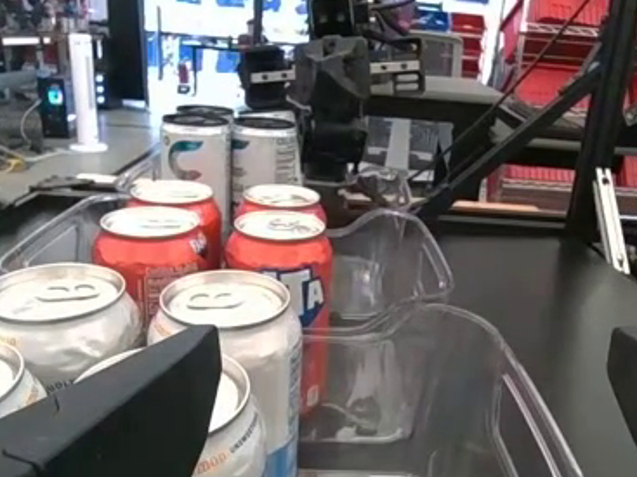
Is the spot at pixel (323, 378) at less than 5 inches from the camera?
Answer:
no
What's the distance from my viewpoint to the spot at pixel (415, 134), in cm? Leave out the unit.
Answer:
129.1
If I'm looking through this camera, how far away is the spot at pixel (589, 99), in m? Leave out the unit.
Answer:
0.769
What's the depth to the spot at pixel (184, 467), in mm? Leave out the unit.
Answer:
92
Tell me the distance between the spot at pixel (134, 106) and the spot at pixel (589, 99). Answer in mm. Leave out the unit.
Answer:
4293
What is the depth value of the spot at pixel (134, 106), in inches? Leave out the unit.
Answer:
180.1
